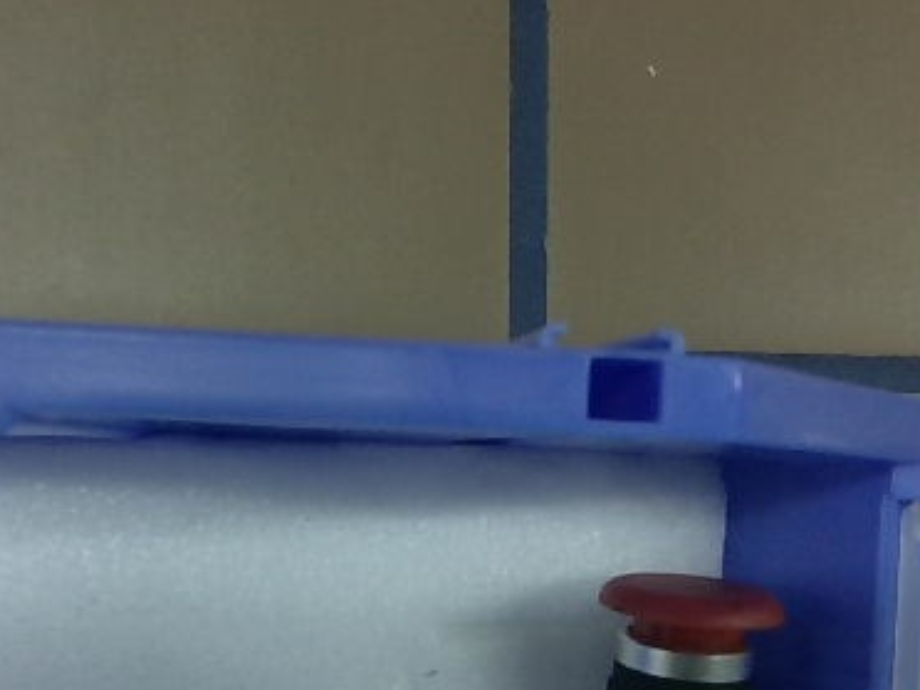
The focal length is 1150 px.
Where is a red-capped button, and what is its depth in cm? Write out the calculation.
Position in the image: (681, 612)
Endpoints: (603, 603), (780, 623)
Size in the image = sqrt((780 - 603)**2 + (623 - 603)**2) = 178 px
Physical size ~ 3.6 cm
Depth = focal length * physical size / size in the image = 1150 * 3.6 / 178 = 23.3 cm
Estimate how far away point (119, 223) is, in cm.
27.6
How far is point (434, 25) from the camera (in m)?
0.285
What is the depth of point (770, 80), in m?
0.296
